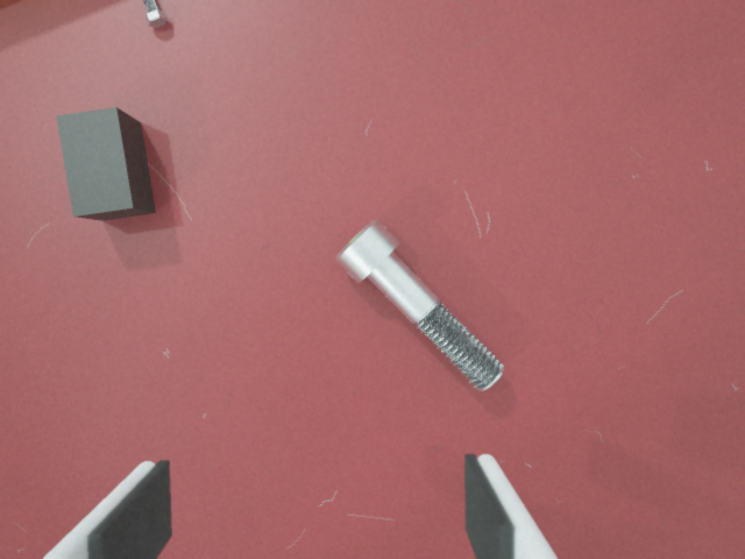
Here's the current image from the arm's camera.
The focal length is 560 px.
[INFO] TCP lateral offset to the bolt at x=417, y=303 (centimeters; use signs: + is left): -3.2
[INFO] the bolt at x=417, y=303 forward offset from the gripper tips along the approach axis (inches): 4.5
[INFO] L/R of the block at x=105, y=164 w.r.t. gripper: left
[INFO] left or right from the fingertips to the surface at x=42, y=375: left
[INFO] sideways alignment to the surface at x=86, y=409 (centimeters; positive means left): +11.4
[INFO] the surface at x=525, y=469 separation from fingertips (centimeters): 16.4
